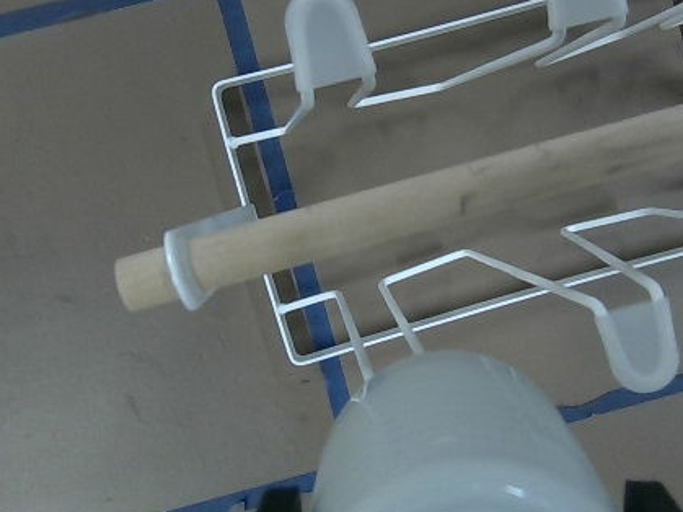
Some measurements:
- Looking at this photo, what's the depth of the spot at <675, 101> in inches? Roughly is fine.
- Looking through the camera, the spot at <675, 101> is about 14 in away.
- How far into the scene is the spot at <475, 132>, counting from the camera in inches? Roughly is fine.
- The camera depth at the spot at <475, 132> is 14 in.
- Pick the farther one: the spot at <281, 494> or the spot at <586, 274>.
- As for the spot at <281, 494> and the spot at <586, 274>, the farther away is the spot at <586, 274>.
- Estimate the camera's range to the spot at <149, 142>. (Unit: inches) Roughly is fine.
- Seen from the camera, the spot at <149, 142> lies at a depth of 14 in.
